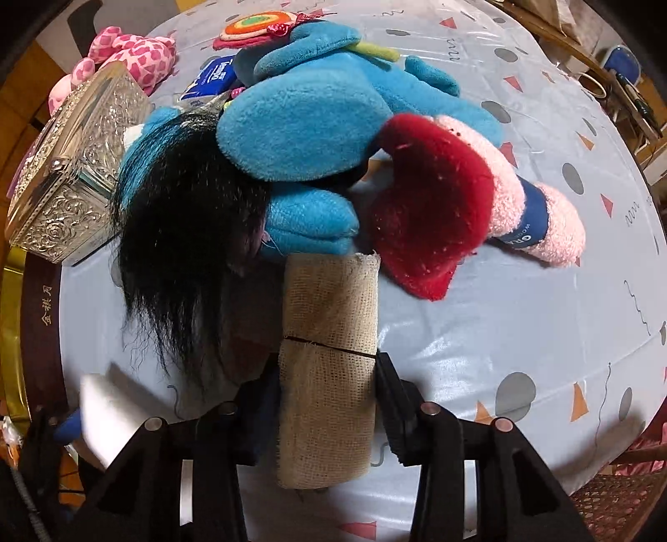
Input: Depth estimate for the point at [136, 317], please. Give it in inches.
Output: 5.6 inches
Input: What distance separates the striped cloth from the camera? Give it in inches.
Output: Striped cloth not visible
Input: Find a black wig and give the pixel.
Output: [183, 225]
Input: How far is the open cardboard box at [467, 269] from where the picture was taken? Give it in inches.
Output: Open cardboard box not found
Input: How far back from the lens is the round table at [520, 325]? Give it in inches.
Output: 4.6 inches
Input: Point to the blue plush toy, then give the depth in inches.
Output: [307, 121], 2.6 inches
